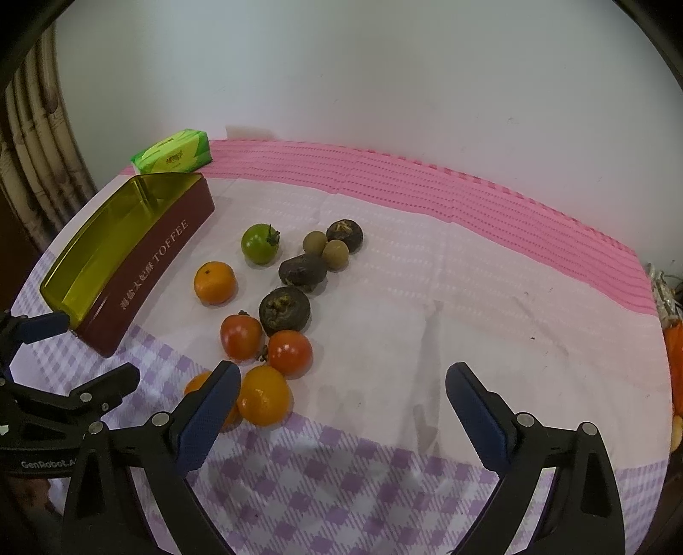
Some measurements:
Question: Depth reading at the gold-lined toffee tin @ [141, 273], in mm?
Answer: 205 mm

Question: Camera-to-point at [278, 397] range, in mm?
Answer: 148 mm

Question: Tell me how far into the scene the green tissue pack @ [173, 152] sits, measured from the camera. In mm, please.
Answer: 321 mm

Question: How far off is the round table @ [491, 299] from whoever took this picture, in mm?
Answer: 228 mm

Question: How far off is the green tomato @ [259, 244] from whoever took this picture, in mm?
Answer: 227 mm

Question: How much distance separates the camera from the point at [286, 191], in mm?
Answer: 320 mm

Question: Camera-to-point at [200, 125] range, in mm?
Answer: 439 mm

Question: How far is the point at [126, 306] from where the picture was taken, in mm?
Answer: 192 mm

